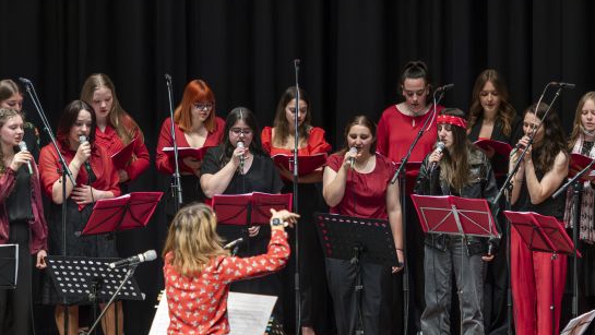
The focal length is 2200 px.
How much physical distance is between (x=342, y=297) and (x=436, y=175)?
43.1 inches

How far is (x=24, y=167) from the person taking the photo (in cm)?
1376

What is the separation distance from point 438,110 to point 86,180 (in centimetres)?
268

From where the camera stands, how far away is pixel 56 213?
14617 millimetres

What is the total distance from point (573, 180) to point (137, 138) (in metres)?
4.21

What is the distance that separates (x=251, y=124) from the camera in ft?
48.5

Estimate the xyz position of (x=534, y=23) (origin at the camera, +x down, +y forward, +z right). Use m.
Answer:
(-1.11, 16.94, 1.83)

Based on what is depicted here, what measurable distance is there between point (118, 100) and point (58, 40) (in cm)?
174

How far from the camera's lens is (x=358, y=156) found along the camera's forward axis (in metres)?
14.4

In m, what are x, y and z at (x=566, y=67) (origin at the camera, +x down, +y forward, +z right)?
(-0.76, 16.55, 2.03)

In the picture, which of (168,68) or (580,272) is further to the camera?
(168,68)

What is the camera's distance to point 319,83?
1814 cm

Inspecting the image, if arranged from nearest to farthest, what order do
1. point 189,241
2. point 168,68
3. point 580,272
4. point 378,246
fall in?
point 189,241 → point 378,246 → point 580,272 → point 168,68

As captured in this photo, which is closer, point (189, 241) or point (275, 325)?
point (189, 241)

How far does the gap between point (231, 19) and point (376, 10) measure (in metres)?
1.46

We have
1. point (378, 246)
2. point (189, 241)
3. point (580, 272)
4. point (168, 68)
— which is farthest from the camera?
point (168, 68)

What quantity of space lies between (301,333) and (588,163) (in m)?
3.58

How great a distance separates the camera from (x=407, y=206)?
16.8m

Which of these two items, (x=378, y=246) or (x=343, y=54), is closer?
(x=378, y=246)

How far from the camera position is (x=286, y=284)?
17.7 m

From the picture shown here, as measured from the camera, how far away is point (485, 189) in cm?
1409

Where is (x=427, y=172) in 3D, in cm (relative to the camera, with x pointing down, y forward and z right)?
(4, 1412, 84)

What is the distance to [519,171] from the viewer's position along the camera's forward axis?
1456 cm
